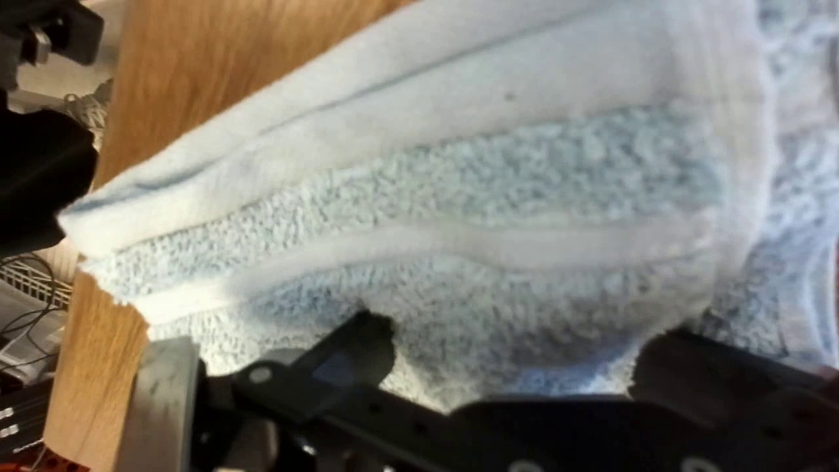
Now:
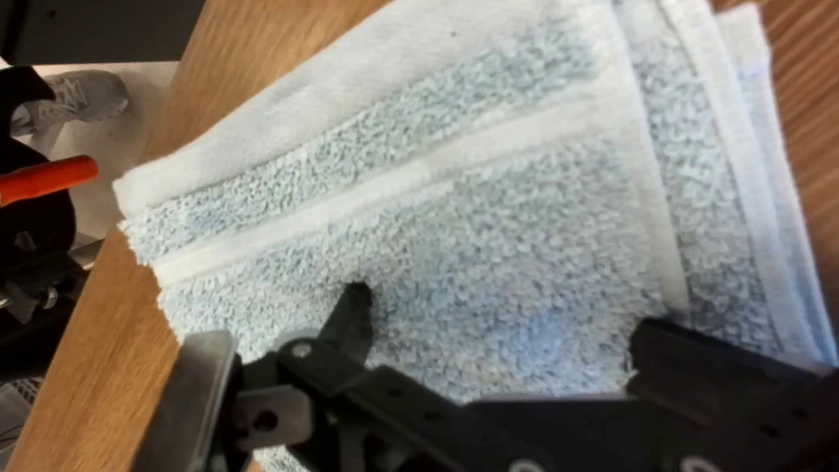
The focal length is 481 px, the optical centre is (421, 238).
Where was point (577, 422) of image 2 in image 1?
on the gripper
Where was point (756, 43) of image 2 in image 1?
out of view
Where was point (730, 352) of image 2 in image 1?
on the gripper
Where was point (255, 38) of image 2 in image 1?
out of view
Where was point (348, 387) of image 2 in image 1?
on the gripper
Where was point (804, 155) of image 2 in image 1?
out of view
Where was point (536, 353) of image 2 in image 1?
out of view
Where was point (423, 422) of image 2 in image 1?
on the gripper
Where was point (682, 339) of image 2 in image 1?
on the gripper
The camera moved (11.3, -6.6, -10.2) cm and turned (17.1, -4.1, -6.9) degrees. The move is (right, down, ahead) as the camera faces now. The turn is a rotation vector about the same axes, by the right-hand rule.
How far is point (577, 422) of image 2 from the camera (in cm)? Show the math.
Match in image 1: it moves with the camera, so can't triangulate
Depth by eye ≈ 8.5 cm
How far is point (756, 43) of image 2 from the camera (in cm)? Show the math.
Match in image 1: out of view, so can't triangulate
Depth by eye ≈ 10.4 cm
